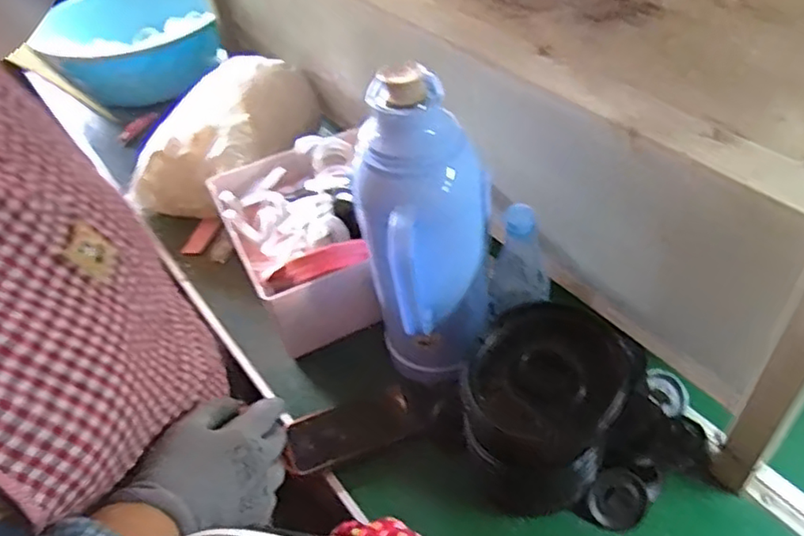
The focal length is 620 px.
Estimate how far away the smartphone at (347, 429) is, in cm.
72.3
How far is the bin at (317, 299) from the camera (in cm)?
85.0
